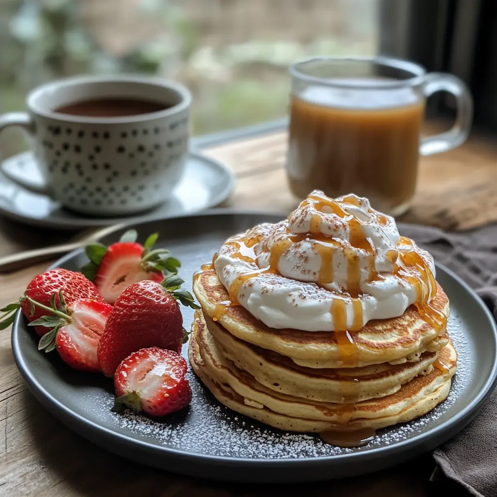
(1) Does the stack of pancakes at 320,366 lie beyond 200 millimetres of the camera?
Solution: Yes
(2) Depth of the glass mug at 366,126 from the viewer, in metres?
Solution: Close to 0.592 metres.
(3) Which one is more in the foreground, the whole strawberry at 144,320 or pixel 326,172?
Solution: The whole strawberry at 144,320, I think.
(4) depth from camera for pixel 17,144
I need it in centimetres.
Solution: About 77.2 centimetres from the camera.
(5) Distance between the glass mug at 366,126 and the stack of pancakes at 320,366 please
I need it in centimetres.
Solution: That's roughly 22.5 centimetres.
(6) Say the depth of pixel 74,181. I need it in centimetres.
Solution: I'd say 58.4 centimetres.
